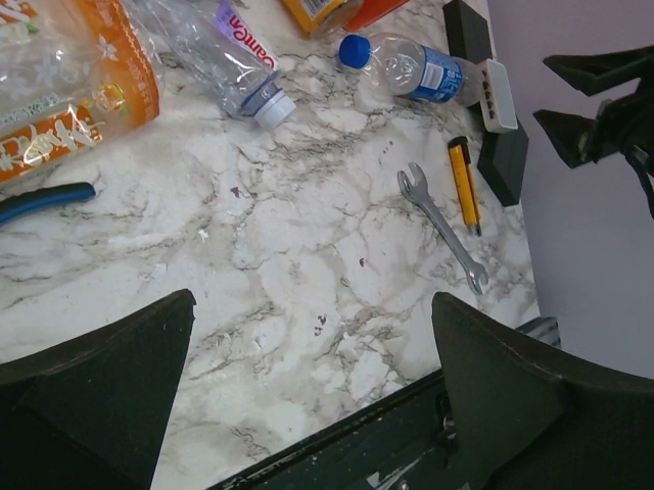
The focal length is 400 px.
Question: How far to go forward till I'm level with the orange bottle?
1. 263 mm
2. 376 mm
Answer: 2

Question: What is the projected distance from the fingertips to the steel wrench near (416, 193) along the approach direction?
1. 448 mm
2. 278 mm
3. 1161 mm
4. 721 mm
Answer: 2

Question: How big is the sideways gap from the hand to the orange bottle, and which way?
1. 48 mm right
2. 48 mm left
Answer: 1

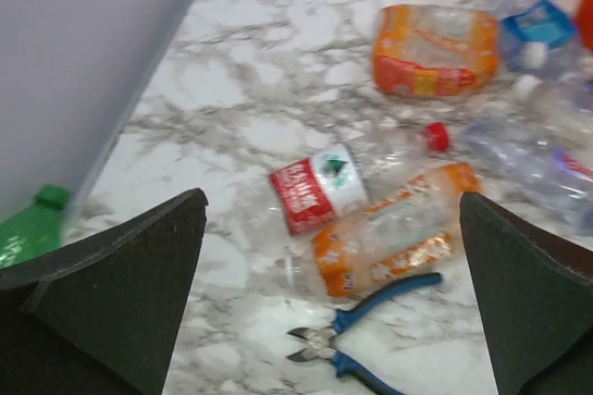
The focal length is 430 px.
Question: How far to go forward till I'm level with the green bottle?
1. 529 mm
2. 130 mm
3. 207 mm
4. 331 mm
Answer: 2

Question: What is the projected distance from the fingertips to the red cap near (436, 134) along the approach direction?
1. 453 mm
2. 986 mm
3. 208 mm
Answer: 3

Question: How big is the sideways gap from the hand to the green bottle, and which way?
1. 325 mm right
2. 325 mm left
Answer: 2

